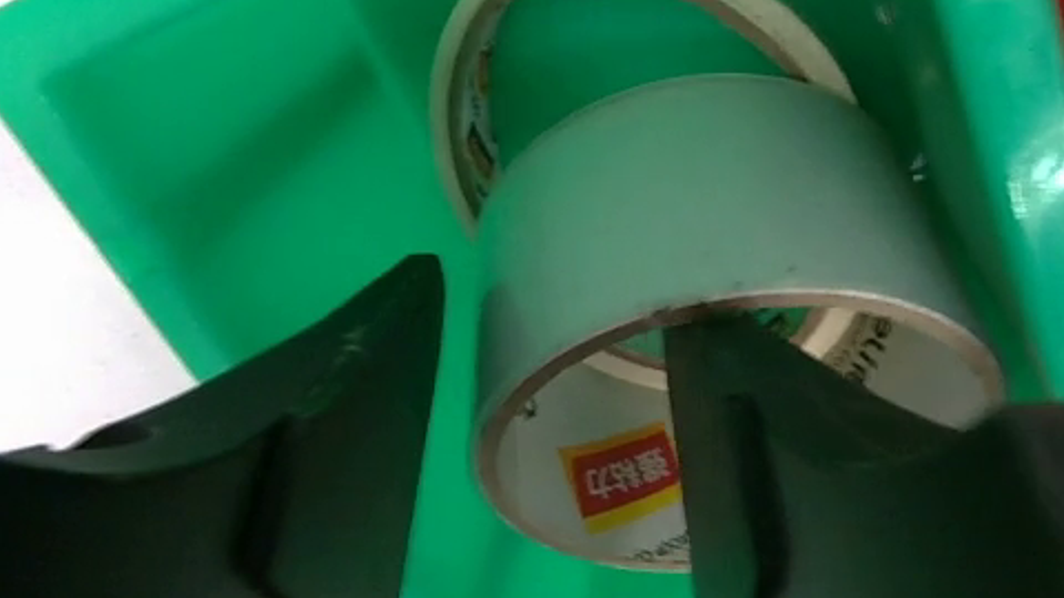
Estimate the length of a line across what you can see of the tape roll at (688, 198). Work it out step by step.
Real span ≈ 7.3 cm
Edge pixels: (478, 417), (915, 196)
Apparent span = √((915 − 478)² + (417 − 196)²) = 490 px
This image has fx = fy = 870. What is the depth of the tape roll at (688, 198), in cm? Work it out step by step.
Distance = focal length × real span / apparent span = 870 × 7.3 / 490 = 13.0 cm
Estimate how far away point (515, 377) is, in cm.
12.1
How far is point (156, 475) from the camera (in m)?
0.053
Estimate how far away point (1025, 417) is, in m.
0.036
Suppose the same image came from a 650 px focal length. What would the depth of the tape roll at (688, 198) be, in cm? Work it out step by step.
Distance = focal length × real span / apparent span = 650 × 7.3 / 490 = 9.7 cm
